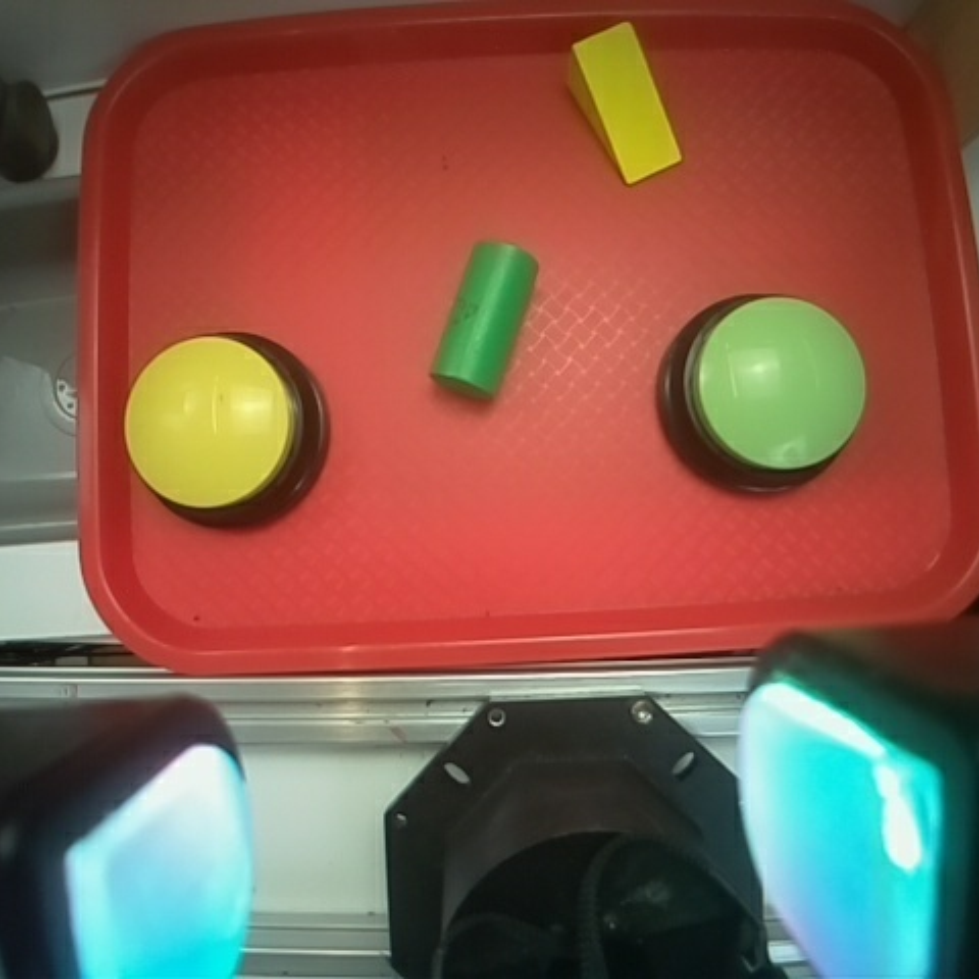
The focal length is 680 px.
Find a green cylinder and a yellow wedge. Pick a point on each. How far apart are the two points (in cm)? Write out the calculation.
Green cylinder: at (482, 317), depth ~ 27.7 cm
Yellow wedge: at (623, 100), depth ~ 29.6 cm
Gap across the image ~ 12.2 cm
Depth gap = 29.6 - 27.7 = 1.9 cm
Total distance = sqrt(gap across the image**2 + depth gap**2) = sqrt(12.2**2 + 1.9**2) = 12.3 cm
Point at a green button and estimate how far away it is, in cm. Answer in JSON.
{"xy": [776, 380], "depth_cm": 26.7}
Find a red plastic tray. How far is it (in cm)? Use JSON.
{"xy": [151, 594], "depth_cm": 29.1}
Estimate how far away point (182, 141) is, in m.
0.31
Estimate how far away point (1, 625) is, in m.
0.29
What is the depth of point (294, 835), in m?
0.29
